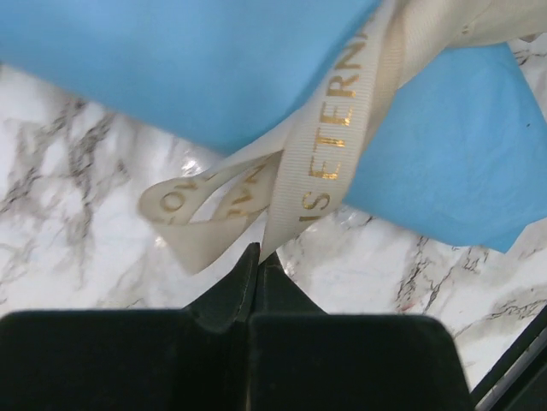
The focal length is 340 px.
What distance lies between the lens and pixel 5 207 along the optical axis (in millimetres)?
183

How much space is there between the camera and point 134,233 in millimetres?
192

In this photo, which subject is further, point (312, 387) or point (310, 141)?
point (310, 141)

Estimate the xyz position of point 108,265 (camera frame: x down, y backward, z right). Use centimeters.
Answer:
(3.3, -19.8, -9.9)

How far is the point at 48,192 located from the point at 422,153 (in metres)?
0.191

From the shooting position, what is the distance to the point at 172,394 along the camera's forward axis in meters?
0.033

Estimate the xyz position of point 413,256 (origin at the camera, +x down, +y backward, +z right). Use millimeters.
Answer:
(29, -209, 86)

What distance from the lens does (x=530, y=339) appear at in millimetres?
240

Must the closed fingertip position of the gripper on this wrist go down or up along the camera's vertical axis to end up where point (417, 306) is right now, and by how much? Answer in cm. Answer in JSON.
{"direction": "down", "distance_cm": 4.6}

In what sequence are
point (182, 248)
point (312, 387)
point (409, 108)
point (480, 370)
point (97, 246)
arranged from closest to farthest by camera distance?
point (312, 387) → point (409, 108) → point (182, 248) → point (97, 246) → point (480, 370)

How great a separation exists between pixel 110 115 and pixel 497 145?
0.186m

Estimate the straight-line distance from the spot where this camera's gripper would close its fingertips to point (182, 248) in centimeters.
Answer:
3.8

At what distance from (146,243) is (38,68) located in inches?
4.11

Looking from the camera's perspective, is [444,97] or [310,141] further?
[444,97]

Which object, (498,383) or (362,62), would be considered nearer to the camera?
(362,62)

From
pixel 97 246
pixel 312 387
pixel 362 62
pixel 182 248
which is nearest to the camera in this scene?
pixel 312 387

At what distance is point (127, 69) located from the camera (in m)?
0.110

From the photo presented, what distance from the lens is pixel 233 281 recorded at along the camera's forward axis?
0.329ft

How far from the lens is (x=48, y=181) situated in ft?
0.589

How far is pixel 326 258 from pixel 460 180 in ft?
0.285

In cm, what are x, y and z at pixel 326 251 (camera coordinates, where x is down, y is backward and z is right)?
(2.5, -20.4, 3.1)

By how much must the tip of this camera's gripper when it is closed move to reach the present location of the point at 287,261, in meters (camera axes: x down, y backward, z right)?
(0.013, -0.055, 0.014)

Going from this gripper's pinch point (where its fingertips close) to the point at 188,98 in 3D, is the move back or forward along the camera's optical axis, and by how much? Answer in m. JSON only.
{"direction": "back", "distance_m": 0.031}

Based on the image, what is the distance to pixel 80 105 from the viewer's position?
0.168 metres

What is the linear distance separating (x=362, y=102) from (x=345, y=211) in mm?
106

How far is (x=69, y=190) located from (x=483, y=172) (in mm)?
211

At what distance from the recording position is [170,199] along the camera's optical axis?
148 millimetres
